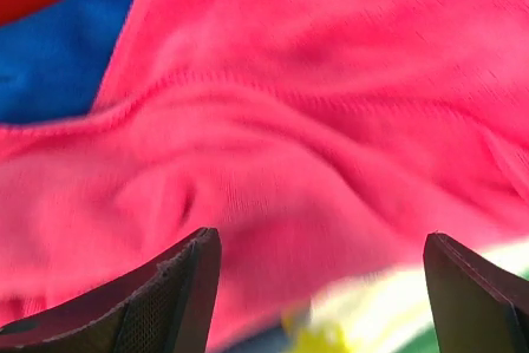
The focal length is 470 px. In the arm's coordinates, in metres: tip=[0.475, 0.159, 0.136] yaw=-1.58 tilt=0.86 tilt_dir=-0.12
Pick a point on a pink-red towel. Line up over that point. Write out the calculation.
Pink-red towel: pixel (343, 80)
Where the gripper would land: (317, 240)
Error right in the picture ≈ 0.016 m
Error up in the picture ≈ 0.065 m
Picture right, in the arm's axes = (cos(yaw), sin(yaw)) = (cos(-1.58), sin(-1.58)) = (-0.009, -1.000)
Picture up, in the arm's axes = (-sin(yaw), cos(yaw)) = (1.000, -0.009)
Move = error right × picture right + error up × picture up = 0.016 × (-0.009, -1.000) + 0.065 × (1.000, -0.009) = (0.065, -0.017) m
Target = tip + move = (0.475, 0.159) + (0.065, -0.017) = (0.540, 0.142) m
Length of the move = √(0.065² + (-0.017)²) = 0.067 m
Already lined up (within 0.02 m)? 0.067 ≥ 0.02, so no
